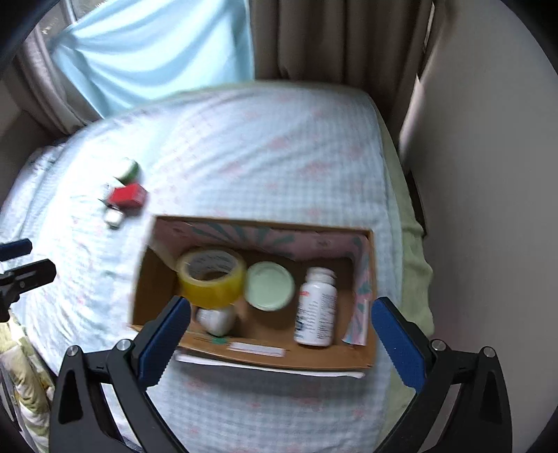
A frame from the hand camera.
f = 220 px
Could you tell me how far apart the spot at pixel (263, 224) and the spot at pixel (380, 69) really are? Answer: 68.0cm
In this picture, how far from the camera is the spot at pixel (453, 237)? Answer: 39.7cm
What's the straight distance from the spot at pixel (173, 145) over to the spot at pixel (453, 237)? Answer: 75.2cm
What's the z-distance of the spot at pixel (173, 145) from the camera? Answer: 48.0cm
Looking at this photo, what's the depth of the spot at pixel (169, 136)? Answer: 49.8cm
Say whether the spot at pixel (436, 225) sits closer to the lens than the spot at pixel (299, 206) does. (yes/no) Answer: No
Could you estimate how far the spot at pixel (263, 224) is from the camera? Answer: 26.5cm
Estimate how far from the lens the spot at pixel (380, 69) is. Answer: 48.0cm
